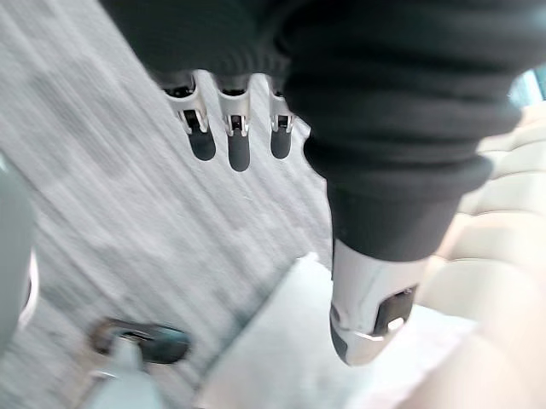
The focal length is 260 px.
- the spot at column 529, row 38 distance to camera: 4.4 cm
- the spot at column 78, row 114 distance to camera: 49.2 cm
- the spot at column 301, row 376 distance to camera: 39.9 cm
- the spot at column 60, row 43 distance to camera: 48.2 cm
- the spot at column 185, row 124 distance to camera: 14.4 cm
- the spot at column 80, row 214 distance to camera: 48.3 cm
